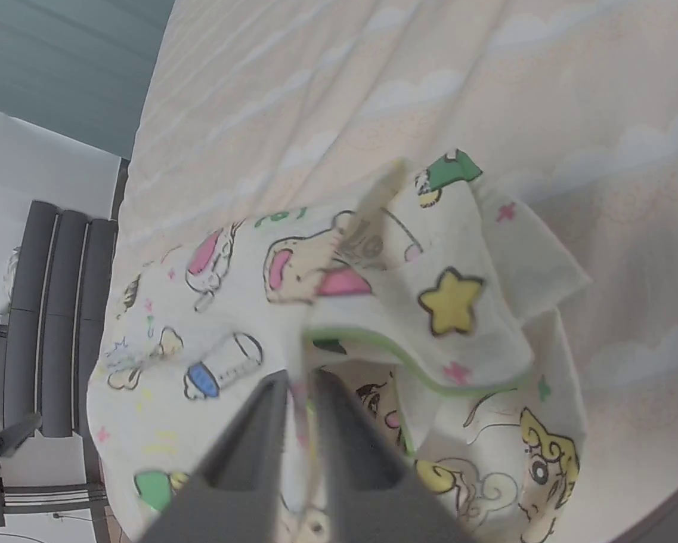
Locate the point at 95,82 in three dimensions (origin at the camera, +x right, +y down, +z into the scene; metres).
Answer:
(-1.264, -0.947, 1.099)

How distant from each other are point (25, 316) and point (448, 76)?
180.7 cm

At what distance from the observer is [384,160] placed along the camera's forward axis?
0.526 ft

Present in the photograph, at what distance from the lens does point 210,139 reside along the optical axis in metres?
0.279

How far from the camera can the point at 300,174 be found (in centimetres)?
19.6

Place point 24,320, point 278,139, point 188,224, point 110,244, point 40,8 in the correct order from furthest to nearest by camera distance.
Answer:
point 110,244 → point 24,320 → point 40,8 → point 188,224 → point 278,139

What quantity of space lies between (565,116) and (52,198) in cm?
204.3

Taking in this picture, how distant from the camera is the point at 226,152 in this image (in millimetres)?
257

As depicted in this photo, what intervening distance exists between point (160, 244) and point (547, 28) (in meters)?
0.379

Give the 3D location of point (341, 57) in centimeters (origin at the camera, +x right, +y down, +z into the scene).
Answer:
(0.6, -15.1, 18.8)

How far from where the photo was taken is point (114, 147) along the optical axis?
156.9 cm

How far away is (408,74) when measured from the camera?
6.13 inches

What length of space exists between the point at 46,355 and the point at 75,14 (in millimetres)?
1603

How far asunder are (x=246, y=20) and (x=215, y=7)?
17.5 cm

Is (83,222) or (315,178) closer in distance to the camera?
(315,178)

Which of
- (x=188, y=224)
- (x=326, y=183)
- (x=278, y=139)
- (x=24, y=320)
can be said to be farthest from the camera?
(x=24, y=320)

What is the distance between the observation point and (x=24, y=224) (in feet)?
3.679

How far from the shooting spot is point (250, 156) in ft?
0.768

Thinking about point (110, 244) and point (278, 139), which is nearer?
point (278, 139)

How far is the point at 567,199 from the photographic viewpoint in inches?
4.34

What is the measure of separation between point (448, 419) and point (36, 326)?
1762 mm

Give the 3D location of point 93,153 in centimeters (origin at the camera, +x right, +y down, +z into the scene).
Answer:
(-155.9, -70.2, 147.9)

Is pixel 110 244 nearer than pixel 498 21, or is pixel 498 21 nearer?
pixel 498 21
